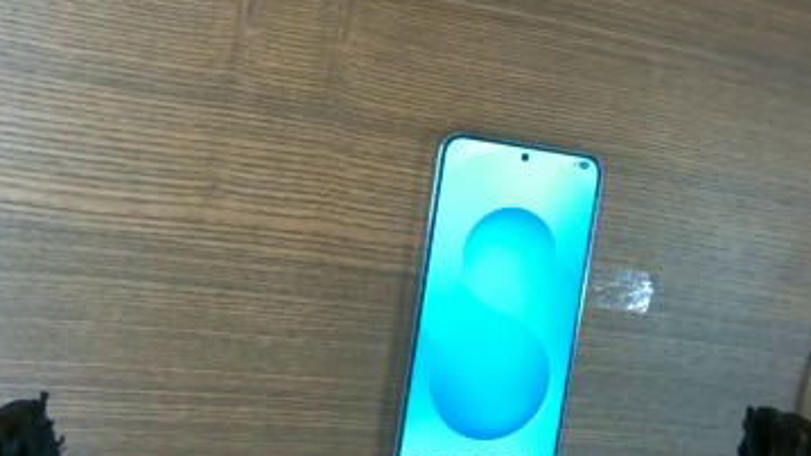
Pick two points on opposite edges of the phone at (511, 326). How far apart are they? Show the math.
True size ≈ 6.9 cm
Endpoints: (417, 312), (578, 336)
Size in pixels = sqrt((578 - 417)^2 + (336 - 312)^2) = 163 px
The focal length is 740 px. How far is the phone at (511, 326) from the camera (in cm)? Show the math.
Distance = focal length * true size / size in pixels = 740 * 6.9 / 163 = 31.3 cm
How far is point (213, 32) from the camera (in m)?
0.269
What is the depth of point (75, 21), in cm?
25.6
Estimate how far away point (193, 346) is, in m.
0.272
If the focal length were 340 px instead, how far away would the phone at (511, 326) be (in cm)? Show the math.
Distance = focal length * true size / size in pixels = 340 * 6.9 / 163 = 14.4 cm
